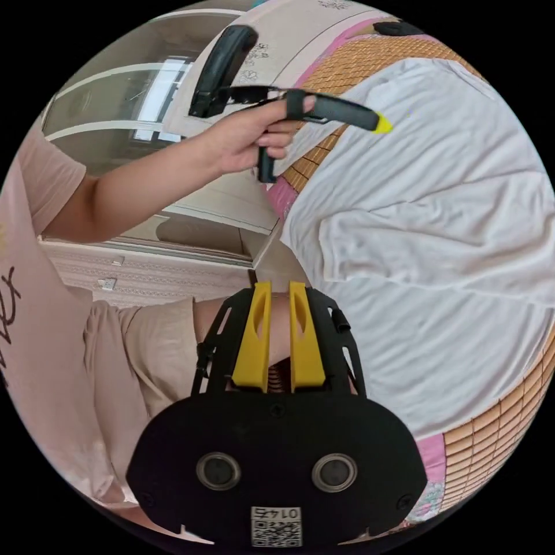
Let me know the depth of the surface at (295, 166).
30.5 centimeters.
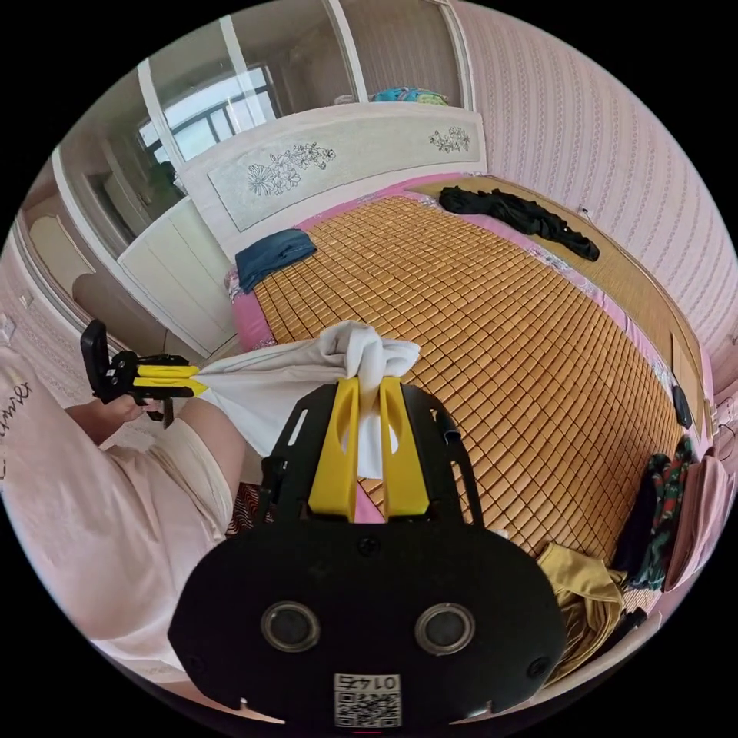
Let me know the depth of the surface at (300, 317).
49.9 centimeters.
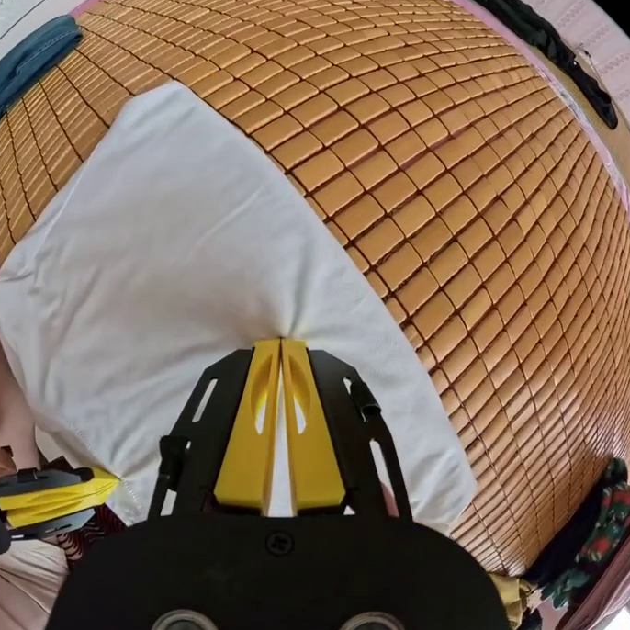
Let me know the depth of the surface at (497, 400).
19.1 centimeters.
